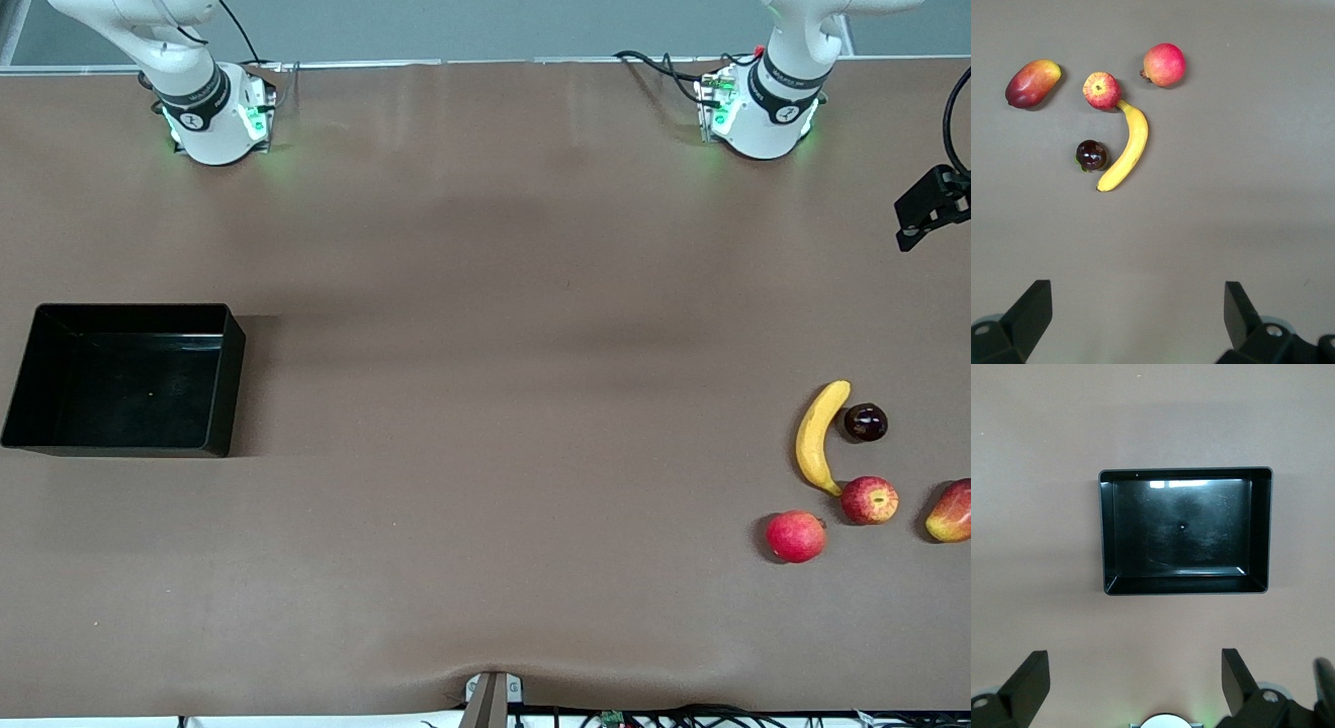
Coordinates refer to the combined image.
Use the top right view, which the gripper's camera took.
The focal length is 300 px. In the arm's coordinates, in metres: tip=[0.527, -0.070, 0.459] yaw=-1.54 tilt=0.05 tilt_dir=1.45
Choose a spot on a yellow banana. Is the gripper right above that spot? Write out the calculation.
Yellow banana: pixel (1127, 148)
Where the gripper would land: (1161, 196)
Gap right in the picture ≈ -0.065 m
Gap up in the picture ≈ 0.102 m
Picture right, in the arm's axes = (cos(yaw), sin(yaw)) = (cos(-1.54), sin(-1.54)) = (0.031, -1.000)
Picture up, in the arm's axes = (-sin(yaw), cos(yaw)) = (1.000, 0.031)
Move = gap right * picture right + gap up * picture up = -0.065 * (0.031, -1.000) + 0.102 * (1.000, 0.031) = (0.100, 0.068) m
Target = tip + move = (0.527, -0.070) + (0.100, 0.068) = (0.627, -0.002) m
Distance to move = sqrt(0.100^2 + 0.068^2) = 0.121 m
Lined up (within 0.02 m)? 0.121 >= 0.02, so no
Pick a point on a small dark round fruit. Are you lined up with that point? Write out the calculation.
Small dark round fruit: pixel (1091, 154)
Where the gripper would land: (1161, 196)
Gap right in the picture ≈ -0.133 m
Gap up in the picture ≈ 0.089 m
Picture right, in the arm's axes = (cos(yaw), sin(yaw)) = (cos(-1.54), sin(-1.54)) = (0.031, -1.000)
Picture up, in the arm's axes = (-sin(yaw), cos(yaw)) = (1.000, 0.031)
Move = gap right * picture right + gap up * picture up = -0.133 * (0.031, -1.000) + 0.089 * (1.000, 0.031) = (0.085, 0.136) m
Target = tip + move = (0.527, -0.070) + (0.085, 0.136) = (0.612, 0.066) m
Distance to move = sqrt(0.085^2 + 0.136^2) = 0.160 m
Lined up (within 0.02 m)? 0.160 >= 0.02, so no
